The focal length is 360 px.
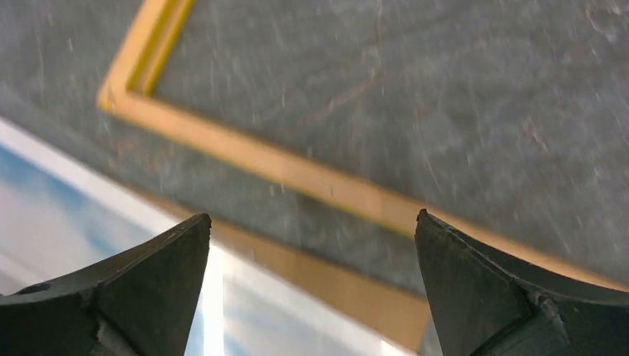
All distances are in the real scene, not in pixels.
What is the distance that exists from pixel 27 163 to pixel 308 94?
20.0 centimetres

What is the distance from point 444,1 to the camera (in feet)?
0.81

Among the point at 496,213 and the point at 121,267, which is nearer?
the point at 121,267

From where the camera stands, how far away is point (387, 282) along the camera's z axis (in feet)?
0.73

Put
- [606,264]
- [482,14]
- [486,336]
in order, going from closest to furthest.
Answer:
[486,336]
[606,264]
[482,14]

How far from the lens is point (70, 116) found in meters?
0.25

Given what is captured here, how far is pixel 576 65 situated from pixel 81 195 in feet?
1.12

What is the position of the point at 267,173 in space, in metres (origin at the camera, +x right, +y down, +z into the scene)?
(-0.030, -0.003, 0.231)

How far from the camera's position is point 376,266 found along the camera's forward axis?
0.23m

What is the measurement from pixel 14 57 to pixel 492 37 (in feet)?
1.11

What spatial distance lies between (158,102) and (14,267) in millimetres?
145

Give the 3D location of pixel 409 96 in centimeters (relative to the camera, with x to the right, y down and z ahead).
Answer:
(6.3, -5.4, 23.9)

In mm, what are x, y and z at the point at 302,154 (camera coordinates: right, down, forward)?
(-8, -16, 239)

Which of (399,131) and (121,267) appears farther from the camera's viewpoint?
(399,131)

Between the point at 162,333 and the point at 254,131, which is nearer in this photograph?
the point at 162,333

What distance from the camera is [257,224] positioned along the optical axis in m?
0.23

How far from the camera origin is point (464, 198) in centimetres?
22.8

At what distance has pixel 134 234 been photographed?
0.23m

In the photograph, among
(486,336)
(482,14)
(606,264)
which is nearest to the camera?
(486,336)

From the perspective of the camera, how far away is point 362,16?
24.8 cm

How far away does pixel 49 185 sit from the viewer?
0.24m

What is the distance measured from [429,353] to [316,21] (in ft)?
0.75

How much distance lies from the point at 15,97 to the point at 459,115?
1.022ft
